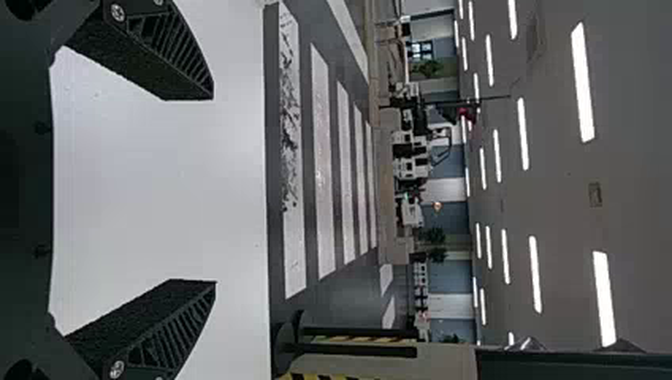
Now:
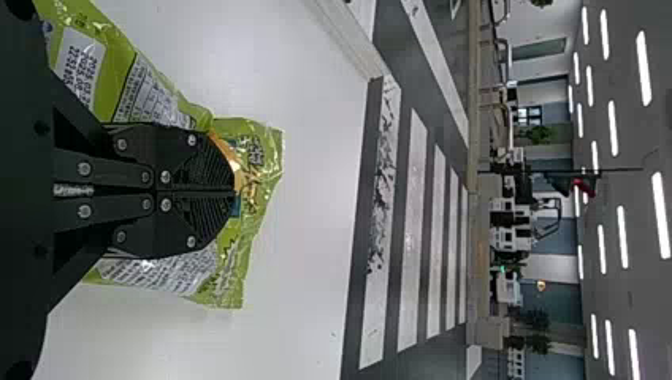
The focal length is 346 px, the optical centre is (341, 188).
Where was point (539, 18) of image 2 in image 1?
out of view
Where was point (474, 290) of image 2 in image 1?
[382, 217]
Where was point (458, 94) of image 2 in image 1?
[356, 28]
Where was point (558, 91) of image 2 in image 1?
[446, 26]
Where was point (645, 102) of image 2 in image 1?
[513, 36]
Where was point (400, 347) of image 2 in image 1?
[321, 275]
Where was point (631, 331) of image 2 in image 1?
[503, 231]
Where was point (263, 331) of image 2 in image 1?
[194, 244]
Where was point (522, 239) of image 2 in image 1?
[420, 167]
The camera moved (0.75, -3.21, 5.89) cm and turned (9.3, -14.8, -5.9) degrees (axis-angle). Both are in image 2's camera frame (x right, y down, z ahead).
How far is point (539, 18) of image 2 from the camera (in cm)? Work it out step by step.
Match in image 1: out of view, so can't triangulate
Depth ~ 1062.7 cm
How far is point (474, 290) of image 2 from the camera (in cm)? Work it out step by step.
Match in image 1: (382, 217)
Lens distortion: small
Corrected for the turn = (382, 217) rotated by (-9.3, 14.8, 5.9) degrees = (474, 289)
Parallax in y = 289 - 290 = -1 px, too small to triangulate
Depth ~ 622.7 cm
